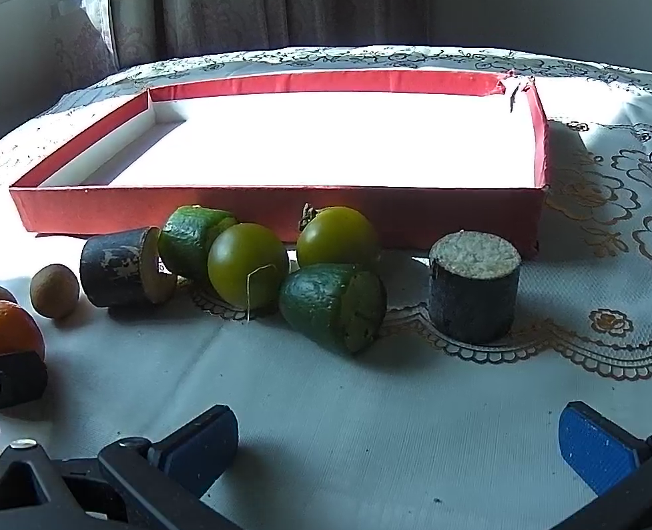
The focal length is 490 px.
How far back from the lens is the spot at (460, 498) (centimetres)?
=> 12.8 cm from the camera.
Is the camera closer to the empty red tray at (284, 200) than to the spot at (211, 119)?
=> Yep
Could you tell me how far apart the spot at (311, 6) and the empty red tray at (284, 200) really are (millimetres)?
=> About 863 mm apart.
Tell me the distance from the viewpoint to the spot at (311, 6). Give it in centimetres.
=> It's roughly 92.6 cm from the lens.
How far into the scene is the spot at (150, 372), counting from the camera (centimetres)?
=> Close to 18.5 cm.
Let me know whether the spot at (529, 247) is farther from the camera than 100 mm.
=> Yep
